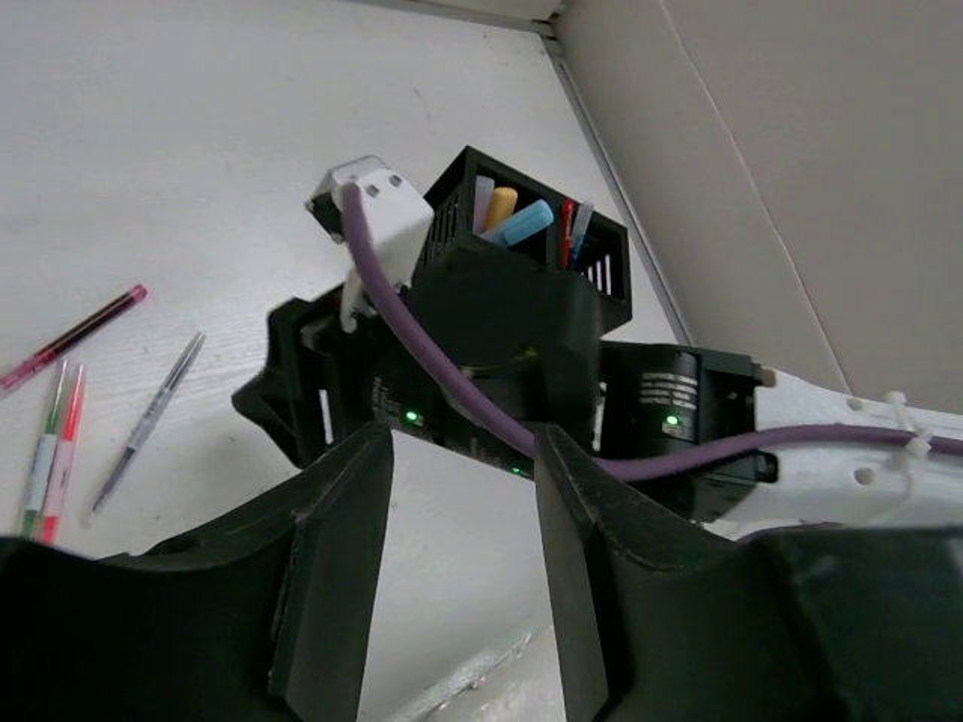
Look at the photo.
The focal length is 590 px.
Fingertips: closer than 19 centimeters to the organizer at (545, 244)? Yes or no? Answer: No
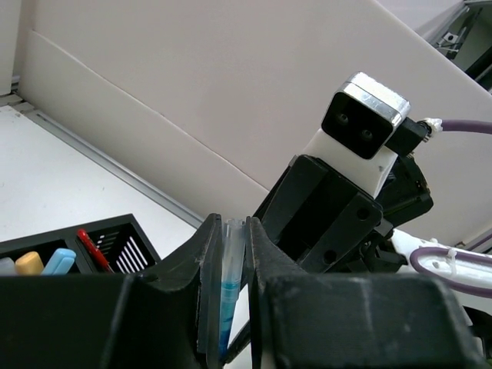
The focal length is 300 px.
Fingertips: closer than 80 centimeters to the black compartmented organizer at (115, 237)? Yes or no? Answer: Yes
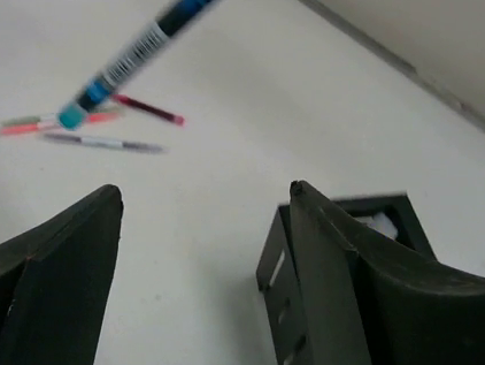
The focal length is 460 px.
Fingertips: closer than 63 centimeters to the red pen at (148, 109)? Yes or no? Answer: Yes
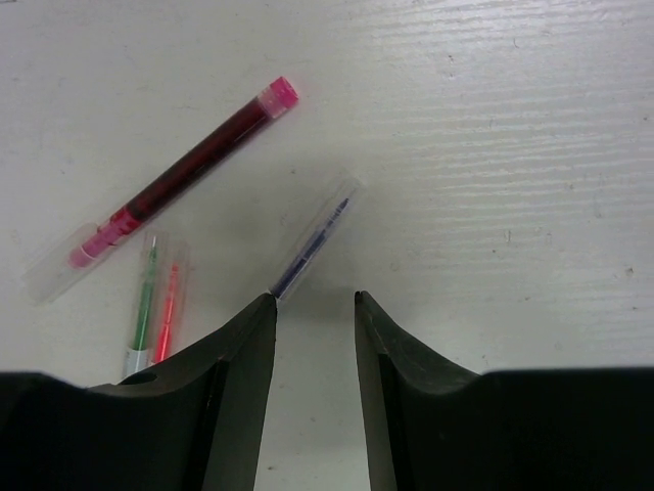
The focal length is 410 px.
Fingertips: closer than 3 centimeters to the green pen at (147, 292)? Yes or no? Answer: No
